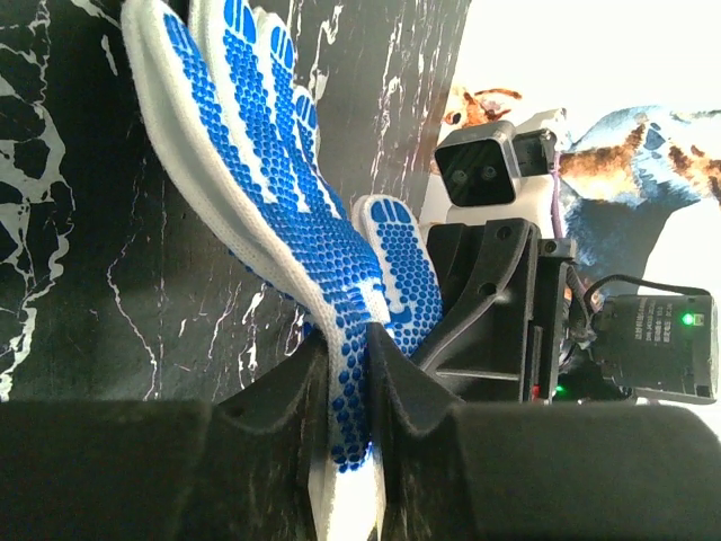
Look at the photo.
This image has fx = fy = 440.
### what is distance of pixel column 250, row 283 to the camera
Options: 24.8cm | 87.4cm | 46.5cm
24.8cm

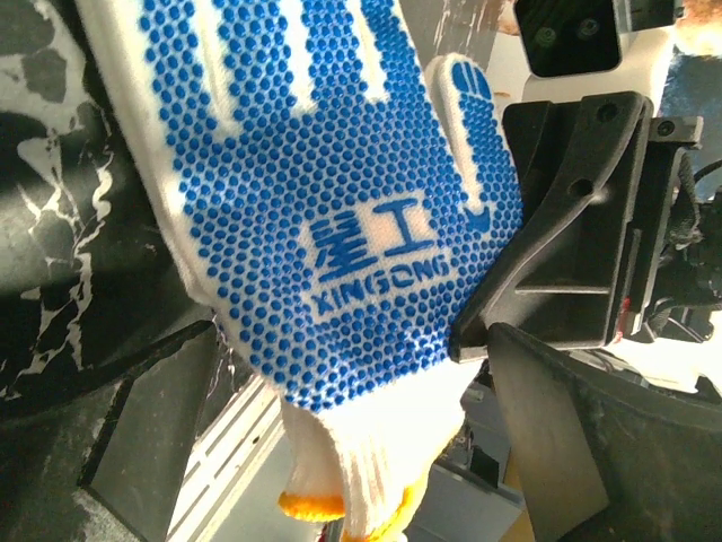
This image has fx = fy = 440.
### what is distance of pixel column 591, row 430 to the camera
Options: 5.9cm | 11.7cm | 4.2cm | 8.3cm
8.3cm

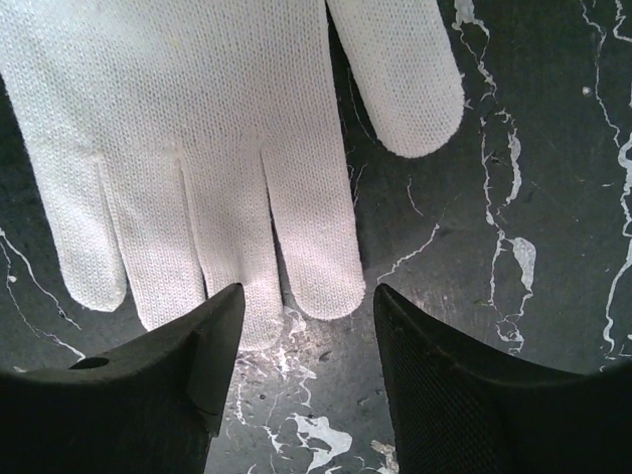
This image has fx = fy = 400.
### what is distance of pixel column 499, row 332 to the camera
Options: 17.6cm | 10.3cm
17.6cm

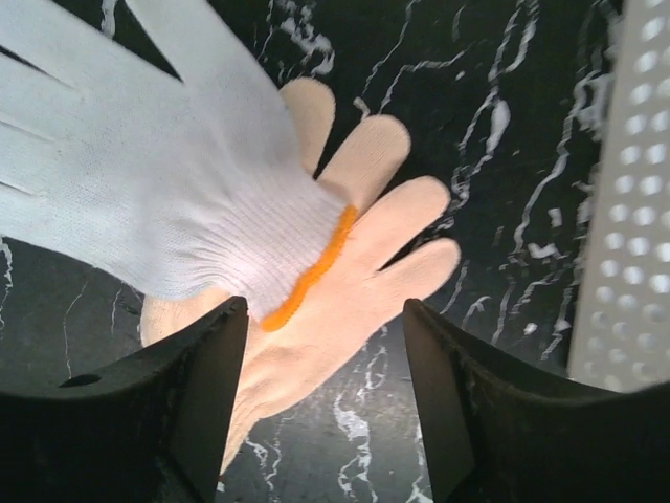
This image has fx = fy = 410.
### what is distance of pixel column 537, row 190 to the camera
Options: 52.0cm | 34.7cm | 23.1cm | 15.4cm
23.1cm

